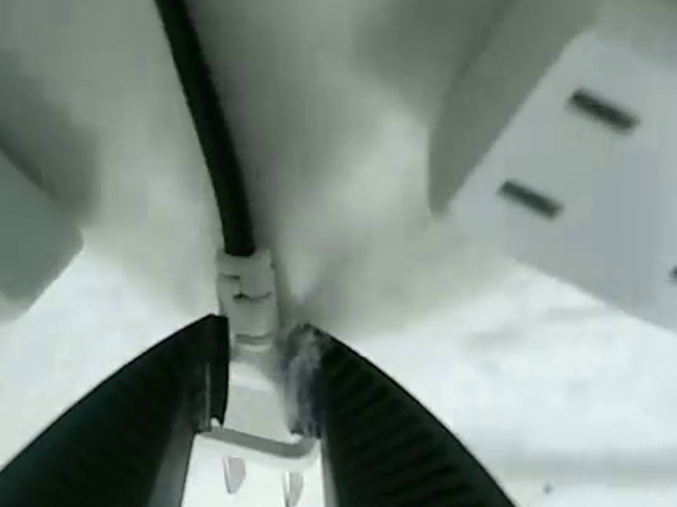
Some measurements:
Operator: The held plug at x=247, y=304 or the point at x=205, y=2: which one is nearer the camera?
Robot: The point at x=205, y=2.
Operator: is the point at x=220, y=301 behind the point at x=118, y=42 depth-wise
Robot: Yes.
Operator: What distance separates the held plug at x=247, y=304 from the point at x=205, y=2? (Unit: metres)
Robot: Around 0.048 m.
Operator: Compute the depth of the point at x=205, y=126 in camera coordinates. (Unit: metres)
Robot: Around 0.102 m.
Operator: So how far away from us is the point at x=210, y=302 in this picture? (Unit: metres)
Robot: Around 0.125 m.
Operator: how far away is the point at x=137, y=285 from the camera in this shot
(Unit: metres)
Robot: Around 0.125 m.
